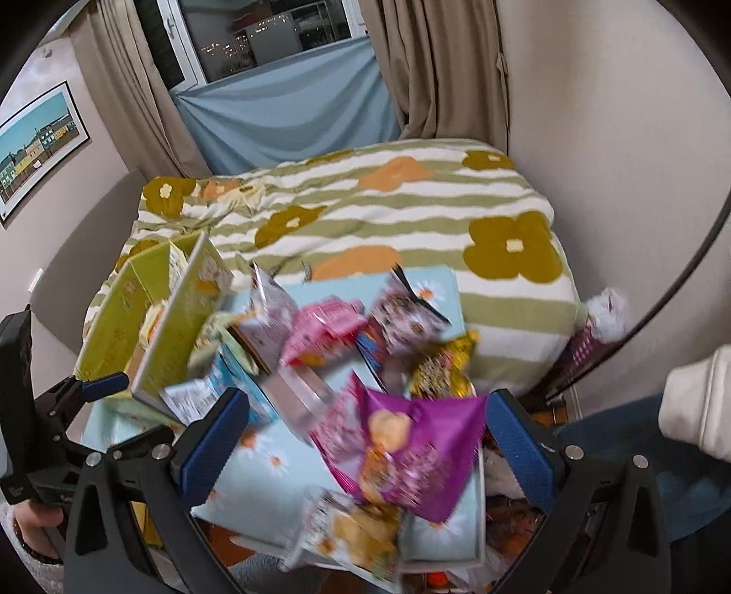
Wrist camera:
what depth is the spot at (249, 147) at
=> 136 cm
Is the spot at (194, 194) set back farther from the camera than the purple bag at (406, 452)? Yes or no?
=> Yes
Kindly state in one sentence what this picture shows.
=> The picture shows a gripper positioned before a light blue surface covered with colourful packages in a bedroom.
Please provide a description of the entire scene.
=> Several colourful, shiny packages and a yellow-green open box rest on a light blue surface with a floral pattern, with dark gripper jaws in the foreground. Behind them is a bed with a striped, flower-patterned cover, beneath a window with beige curtains and a blue cloth. A framed picture hangs on the wall at the left.
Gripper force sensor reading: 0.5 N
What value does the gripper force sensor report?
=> 0.5 N
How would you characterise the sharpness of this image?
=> Somewhat soft and slightly blurred
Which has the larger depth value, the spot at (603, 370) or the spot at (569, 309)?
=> The spot at (603, 370)
